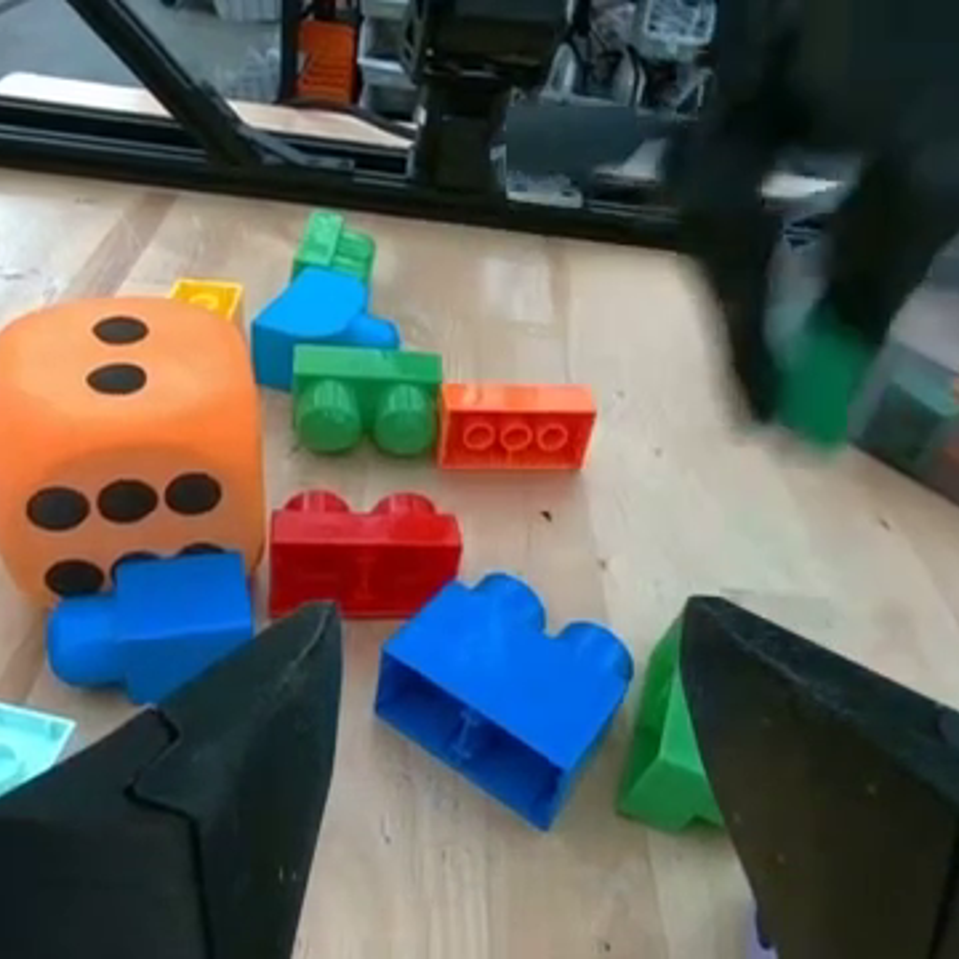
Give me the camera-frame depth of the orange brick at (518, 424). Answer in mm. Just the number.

357

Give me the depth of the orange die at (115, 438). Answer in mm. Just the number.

241

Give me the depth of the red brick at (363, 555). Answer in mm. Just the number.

286

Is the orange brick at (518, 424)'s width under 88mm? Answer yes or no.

yes

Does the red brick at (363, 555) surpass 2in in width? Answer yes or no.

no

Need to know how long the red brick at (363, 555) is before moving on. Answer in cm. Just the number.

6.2

